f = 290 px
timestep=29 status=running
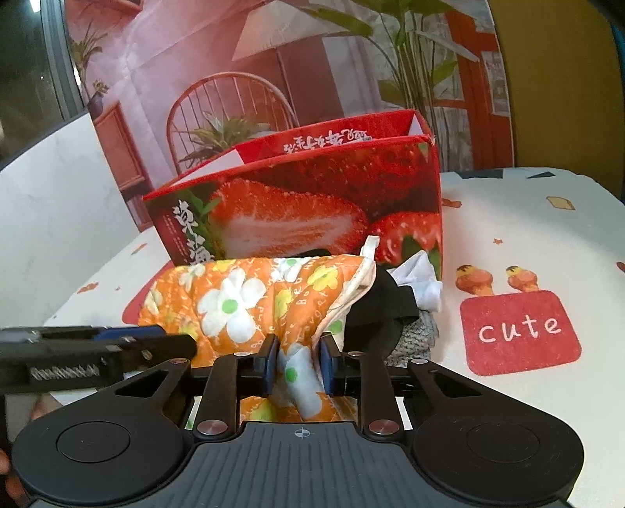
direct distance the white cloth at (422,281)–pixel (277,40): 64.8 cm.
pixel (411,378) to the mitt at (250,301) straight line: 11.4 cm.
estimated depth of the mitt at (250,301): 17.4 cm.
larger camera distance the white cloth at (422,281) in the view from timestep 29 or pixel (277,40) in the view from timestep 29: Pixel (277,40) in the view from timestep 29.
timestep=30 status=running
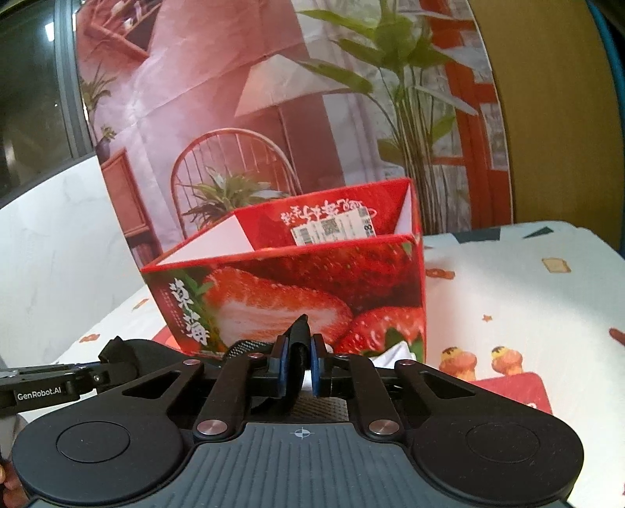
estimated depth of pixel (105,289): 112.1 cm.
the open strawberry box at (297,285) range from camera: 24.5 cm.
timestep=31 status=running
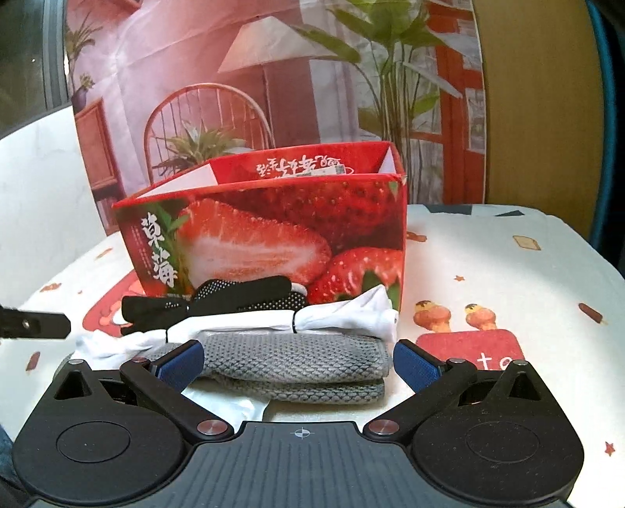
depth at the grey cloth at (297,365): 18.4 cm.
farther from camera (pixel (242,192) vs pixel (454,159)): Pixel (454,159).
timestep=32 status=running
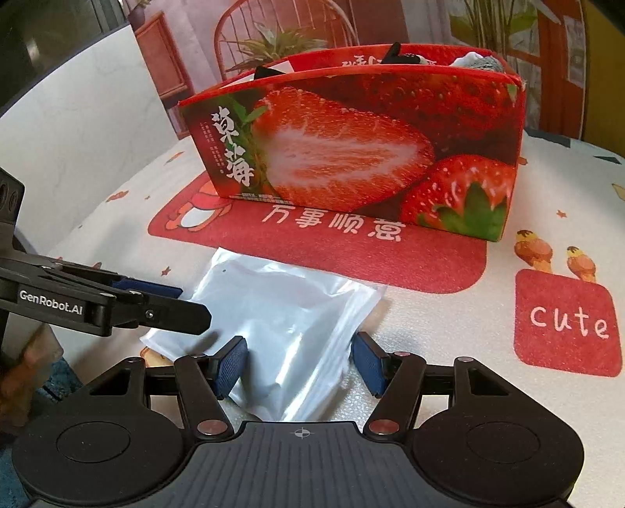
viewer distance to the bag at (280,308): 19.4 cm.
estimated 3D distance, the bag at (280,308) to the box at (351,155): 12.6 cm.
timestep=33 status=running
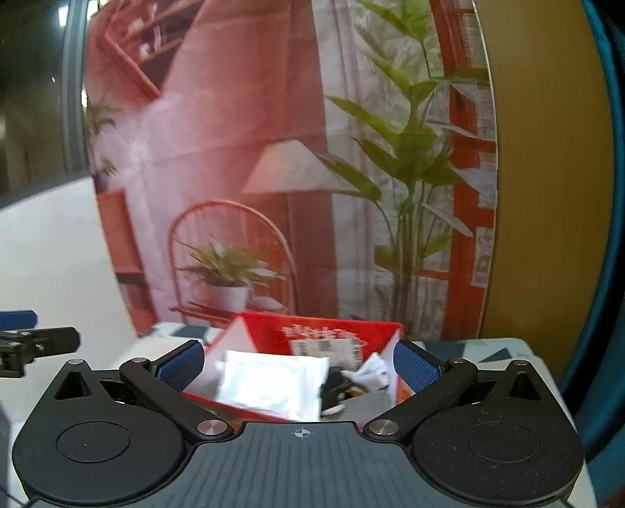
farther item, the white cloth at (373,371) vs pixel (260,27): Pixel (260,27).
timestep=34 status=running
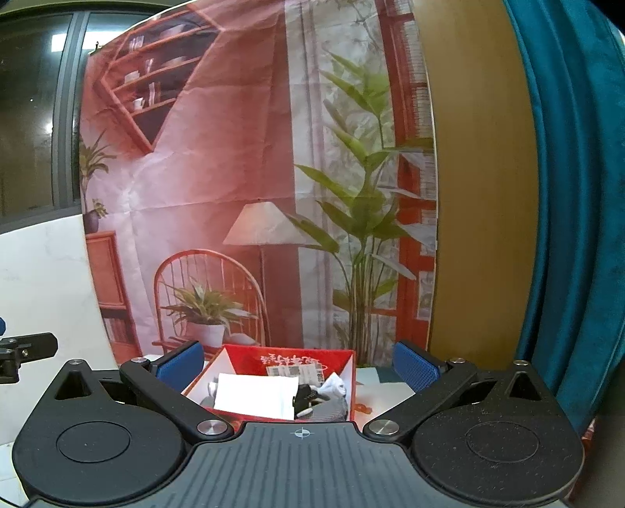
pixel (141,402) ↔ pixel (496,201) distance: 80.6 cm.
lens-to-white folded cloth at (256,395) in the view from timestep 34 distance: 51.4 cm.
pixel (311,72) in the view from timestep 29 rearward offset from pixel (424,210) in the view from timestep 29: 34.5 cm.
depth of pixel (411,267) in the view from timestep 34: 79.4 cm.
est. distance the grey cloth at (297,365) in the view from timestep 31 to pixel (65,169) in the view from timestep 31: 130.8 cm.
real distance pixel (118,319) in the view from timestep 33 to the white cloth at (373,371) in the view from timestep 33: 124.2 cm.
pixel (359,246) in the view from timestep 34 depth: 80.4 cm.
